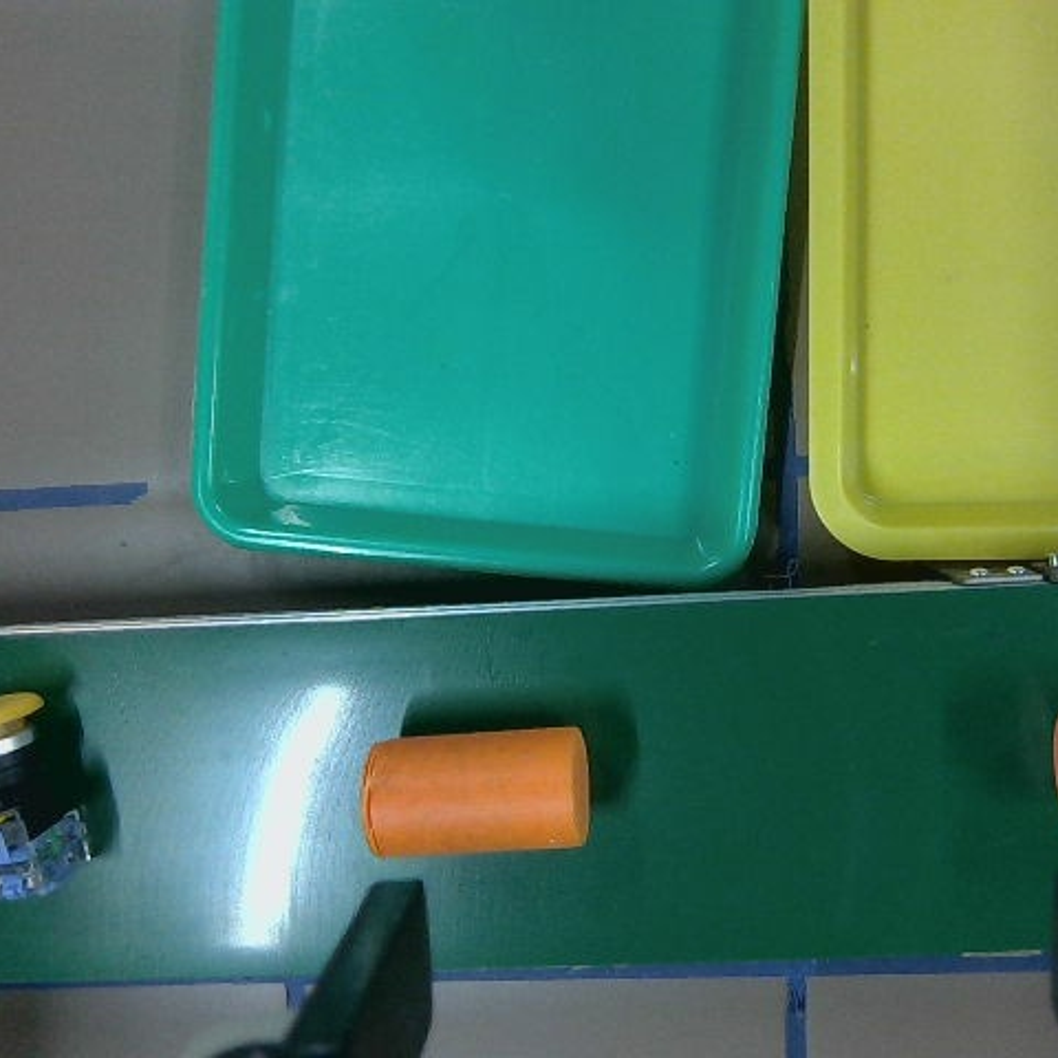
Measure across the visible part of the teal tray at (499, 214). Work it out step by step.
Real size ≈ 25.0 cm
Edge pixels: (203, 260), (773, 294)
Size in the image = √((773 − 203)² + (294 − 260)²) = 571 px
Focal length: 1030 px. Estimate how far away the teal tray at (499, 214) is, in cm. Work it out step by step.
Depth = focal length × real size ÷ size in the image = 1030 × 25.0 ÷ 571 = 45.1 cm
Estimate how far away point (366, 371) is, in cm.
47.2
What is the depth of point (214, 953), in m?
0.43
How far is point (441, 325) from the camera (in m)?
0.47
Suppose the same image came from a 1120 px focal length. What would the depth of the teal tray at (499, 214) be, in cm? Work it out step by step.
Depth = focal length × real size ÷ size in the image = 1120 × 25.0 ÷ 571 = 49.0 cm
